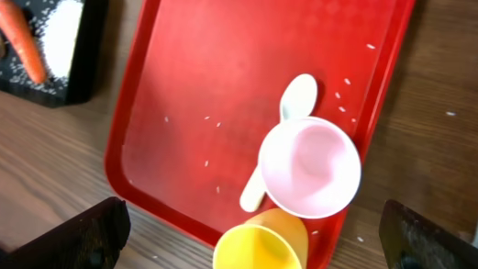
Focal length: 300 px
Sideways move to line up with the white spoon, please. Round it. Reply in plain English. It's 5 centimetres right.
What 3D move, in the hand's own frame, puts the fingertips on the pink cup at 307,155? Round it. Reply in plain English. It's 6 centimetres right, 10 centimetres down and 18 centimetres forward.
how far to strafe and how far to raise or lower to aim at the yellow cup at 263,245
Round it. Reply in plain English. Slide 1 centimetre right and 20 centimetres down.
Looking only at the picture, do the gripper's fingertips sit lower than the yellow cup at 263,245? No.
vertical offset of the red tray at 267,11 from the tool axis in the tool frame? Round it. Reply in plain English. You need 3 centimetres up.
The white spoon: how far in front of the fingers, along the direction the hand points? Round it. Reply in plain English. Looks like 21 centimetres.
